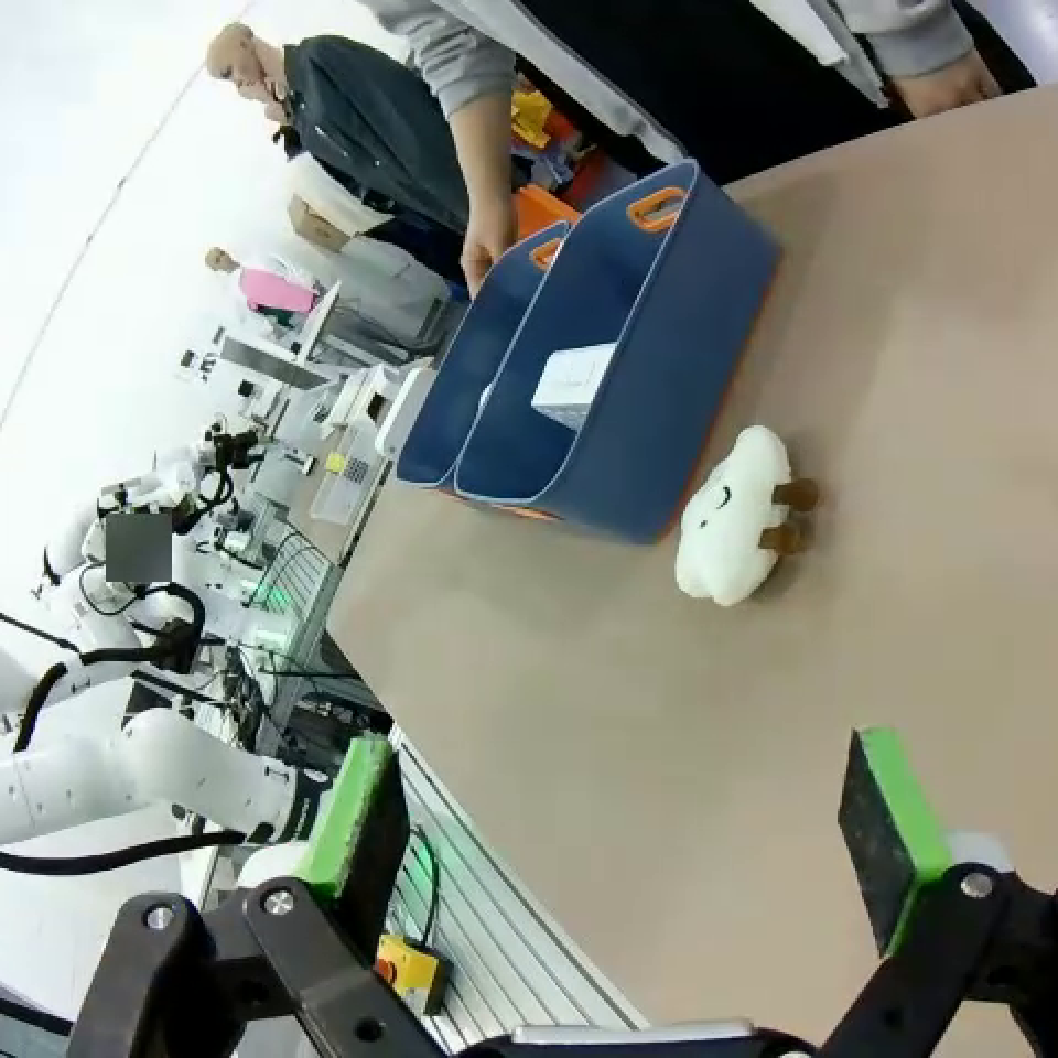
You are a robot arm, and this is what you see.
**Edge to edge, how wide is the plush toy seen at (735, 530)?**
roughly 8.8 cm

